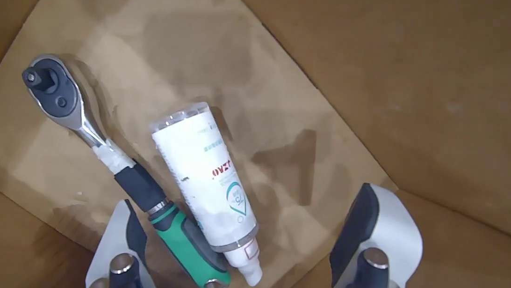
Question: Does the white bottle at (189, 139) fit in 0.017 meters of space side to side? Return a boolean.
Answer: False

